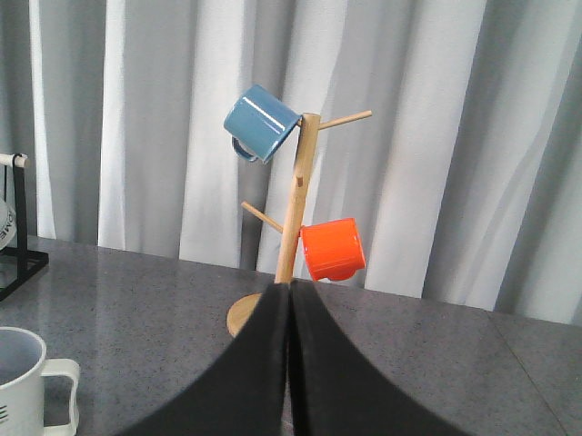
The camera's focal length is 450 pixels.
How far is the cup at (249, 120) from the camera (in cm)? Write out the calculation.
Actual size: about 6.9 cm
Opposite edges: (232, 108), (281, 143)
Size in pixels = sqrt((281 - 232)^2 + (143 - 108)^2) = 60 px
Distance from the camera = focal length * actual size / size in pixels = 450 * 6.9 / 60 = 51.8 cm
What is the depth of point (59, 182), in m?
0.72
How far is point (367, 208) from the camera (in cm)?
72.7
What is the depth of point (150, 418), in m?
0.06
